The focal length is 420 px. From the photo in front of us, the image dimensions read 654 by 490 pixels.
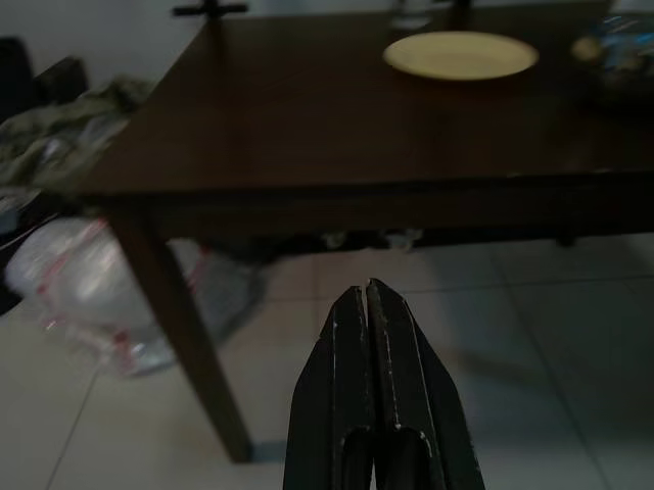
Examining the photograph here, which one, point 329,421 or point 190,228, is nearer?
point 329,421

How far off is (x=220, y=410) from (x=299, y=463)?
2.229ft

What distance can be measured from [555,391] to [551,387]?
0.011 meters

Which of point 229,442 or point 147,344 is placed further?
point 147,344

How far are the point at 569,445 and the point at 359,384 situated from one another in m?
0.964

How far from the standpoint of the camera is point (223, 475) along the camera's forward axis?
0.813m

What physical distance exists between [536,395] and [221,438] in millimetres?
667

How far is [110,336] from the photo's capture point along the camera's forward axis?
0.971 metres

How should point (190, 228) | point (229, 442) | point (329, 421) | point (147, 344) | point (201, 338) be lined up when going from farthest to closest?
point (147, 344), point (229, 442), point (201, 338), point (190, 228), point (329, 421)

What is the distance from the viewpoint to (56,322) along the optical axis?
1.030 m

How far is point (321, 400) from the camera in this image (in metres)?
0.074

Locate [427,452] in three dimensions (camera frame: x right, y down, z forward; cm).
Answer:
(1.5, 3.3, 6.5)

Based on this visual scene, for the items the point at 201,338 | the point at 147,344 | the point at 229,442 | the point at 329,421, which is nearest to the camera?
the point at 329,421

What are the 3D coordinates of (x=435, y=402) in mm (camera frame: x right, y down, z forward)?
(18, 27, 70)

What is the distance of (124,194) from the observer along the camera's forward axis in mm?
371

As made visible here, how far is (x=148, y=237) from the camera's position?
414mm

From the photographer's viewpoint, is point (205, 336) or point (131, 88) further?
point (131, 88)

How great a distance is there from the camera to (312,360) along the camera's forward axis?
8.4cm

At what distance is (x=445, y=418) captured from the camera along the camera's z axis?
0.068m

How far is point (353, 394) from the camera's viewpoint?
73 mm

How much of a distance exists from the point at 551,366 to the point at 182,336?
831 mm

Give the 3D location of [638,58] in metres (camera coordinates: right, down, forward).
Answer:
(0.313, -0.191, 0.421)

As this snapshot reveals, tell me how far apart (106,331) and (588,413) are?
1.082 meters
